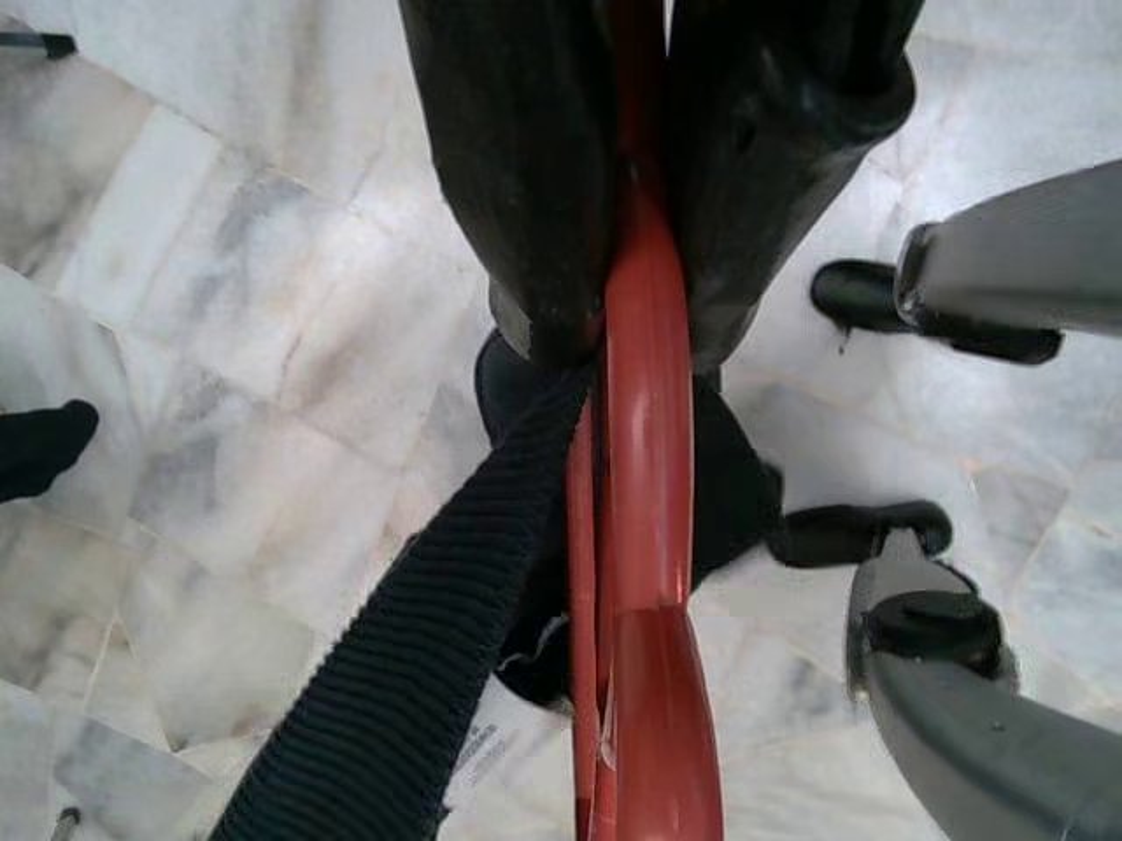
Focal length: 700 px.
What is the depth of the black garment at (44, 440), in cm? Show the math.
Physical span ~ 9.3 cm
Edges: (39, 411), (53, 481)
Span in pixels = sqrt((53 - 39)**2 + (481 - 411)**2) = 71 px
Depth = focal length * physical span / span in pixels = 700 * 9.3 / 71 = 91.7 cm
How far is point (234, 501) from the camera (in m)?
0.933
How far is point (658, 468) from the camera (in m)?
0.072
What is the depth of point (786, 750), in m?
0.819
